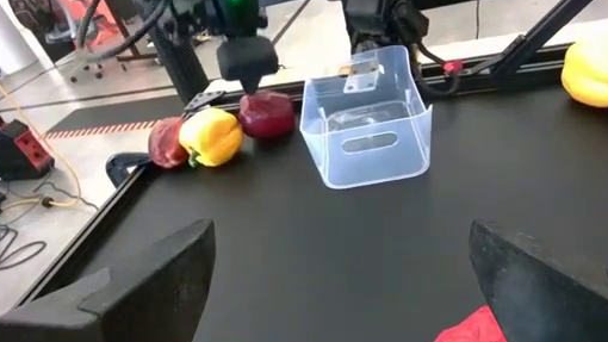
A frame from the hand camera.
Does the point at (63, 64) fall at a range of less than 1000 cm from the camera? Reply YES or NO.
YES.
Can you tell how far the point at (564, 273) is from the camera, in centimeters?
7.2 cm.
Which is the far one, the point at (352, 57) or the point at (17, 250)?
The point at (17, 250).
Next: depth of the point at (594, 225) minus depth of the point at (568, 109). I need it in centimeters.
-12.8 cm.
